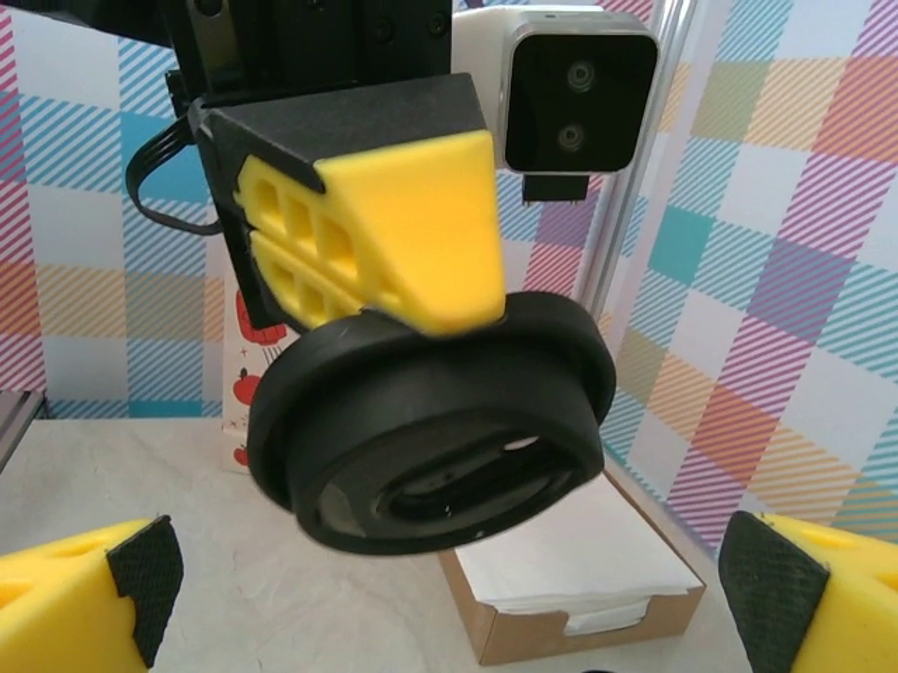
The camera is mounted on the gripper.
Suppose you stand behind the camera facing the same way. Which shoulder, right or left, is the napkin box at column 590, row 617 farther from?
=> Left.
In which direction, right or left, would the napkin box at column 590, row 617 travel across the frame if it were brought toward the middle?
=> Left.
